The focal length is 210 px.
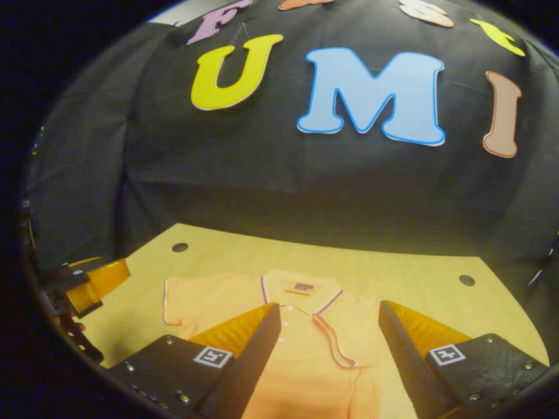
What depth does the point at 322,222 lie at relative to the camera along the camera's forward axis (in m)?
0.54

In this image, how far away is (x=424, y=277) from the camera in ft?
1.27

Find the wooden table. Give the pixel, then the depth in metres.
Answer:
(431, 272), 0.398 metres

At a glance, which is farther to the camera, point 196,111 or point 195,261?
point 196,111

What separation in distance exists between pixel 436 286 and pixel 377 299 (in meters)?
0.17

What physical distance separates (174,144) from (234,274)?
1.713 feet

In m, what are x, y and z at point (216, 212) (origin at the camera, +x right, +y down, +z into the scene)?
(-0.203, 0.008, 0.634)

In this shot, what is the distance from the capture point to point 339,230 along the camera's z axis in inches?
21.13

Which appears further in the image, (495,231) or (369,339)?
(495,231)

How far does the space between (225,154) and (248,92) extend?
8.33 inches

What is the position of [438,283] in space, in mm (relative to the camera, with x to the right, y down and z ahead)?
(374, 205, 354)

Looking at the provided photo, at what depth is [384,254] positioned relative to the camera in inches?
19.96

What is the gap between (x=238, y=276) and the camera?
426 millimetres

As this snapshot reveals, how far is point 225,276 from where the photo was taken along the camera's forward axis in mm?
423

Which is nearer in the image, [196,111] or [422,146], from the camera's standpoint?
[422,146]

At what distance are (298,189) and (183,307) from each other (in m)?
0.42

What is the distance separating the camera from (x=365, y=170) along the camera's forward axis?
17.63 inches

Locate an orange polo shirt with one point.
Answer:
(297,381)

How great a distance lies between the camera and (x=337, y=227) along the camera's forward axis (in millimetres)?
535
